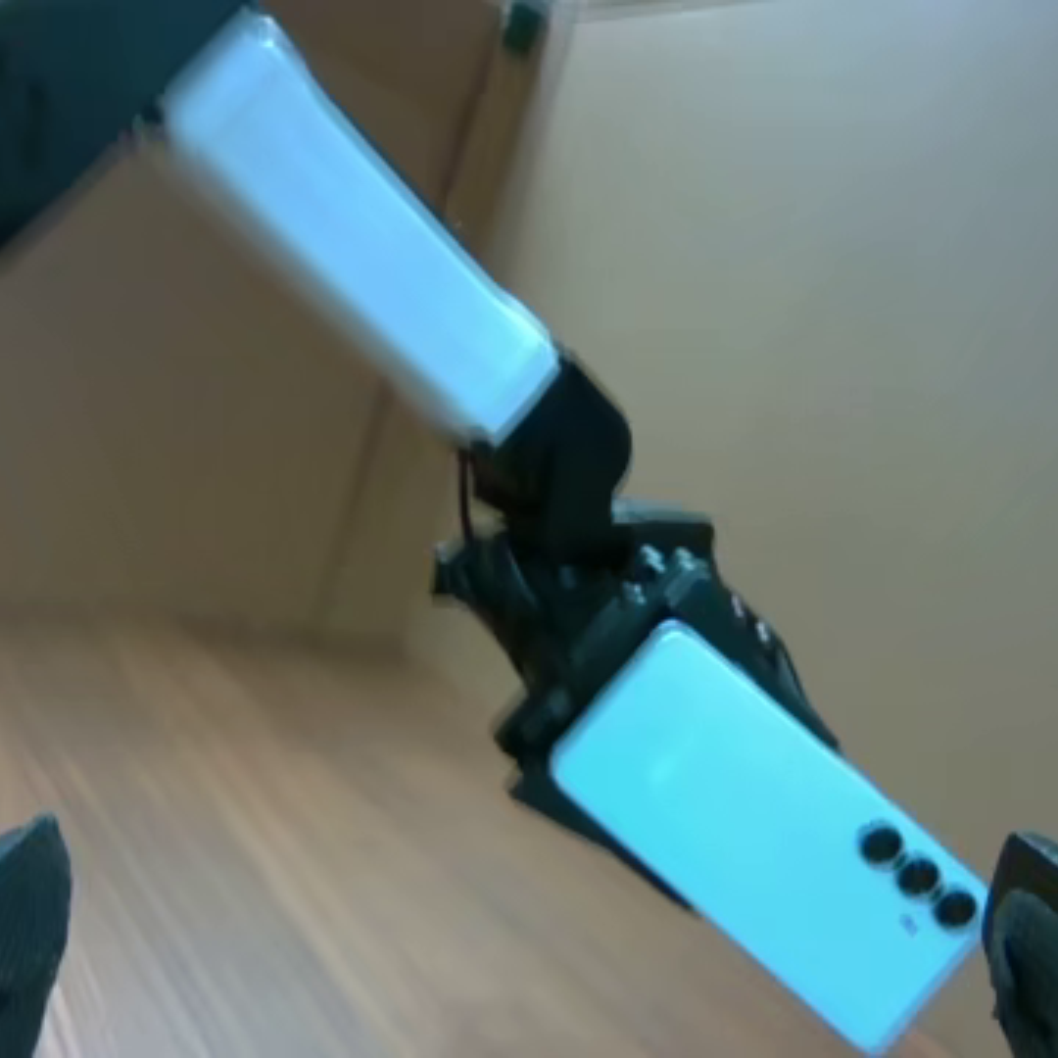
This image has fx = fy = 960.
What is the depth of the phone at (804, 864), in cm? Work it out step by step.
Actual size ≈ 14.9 cm
Endpoints: (604, 692), (942, 983)
Size in pixels = √((942 − 604)² + (983 − 692)²) = 446 px
Depth = focal length × actual size ÷ size in pixels = 960 × 14.9 ÷ 446 = 32.1 cm
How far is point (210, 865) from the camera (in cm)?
58.7
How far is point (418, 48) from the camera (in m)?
1.01
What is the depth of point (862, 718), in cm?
72.9
